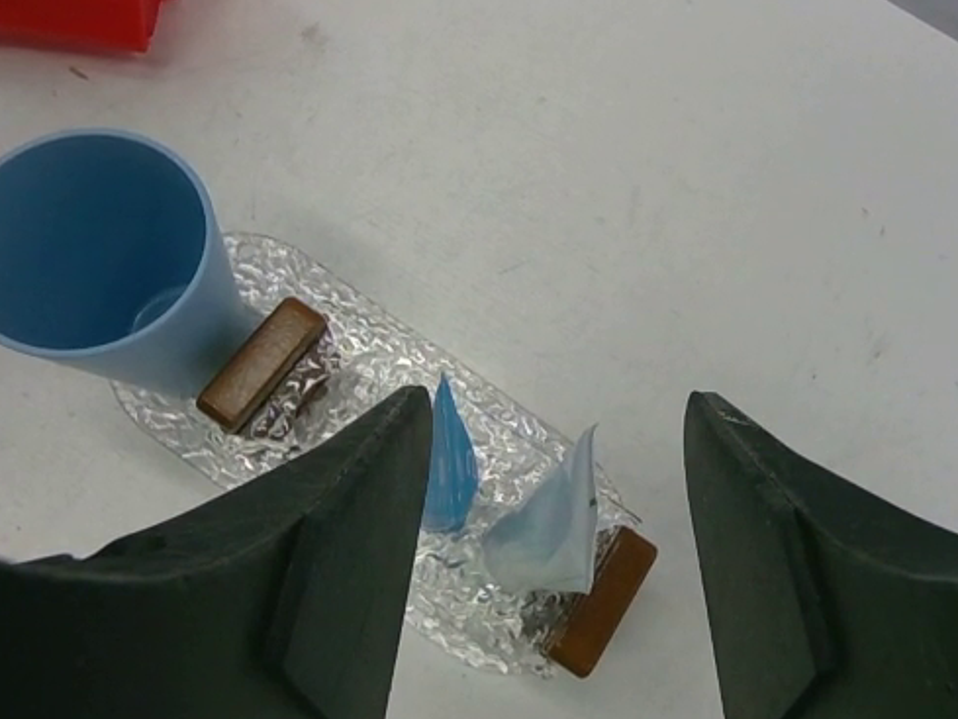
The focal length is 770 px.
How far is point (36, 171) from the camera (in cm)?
28.3
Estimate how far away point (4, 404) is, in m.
0.37
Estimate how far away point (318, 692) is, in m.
0.08
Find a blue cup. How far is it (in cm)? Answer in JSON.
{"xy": [85, 243], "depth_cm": 32.4}
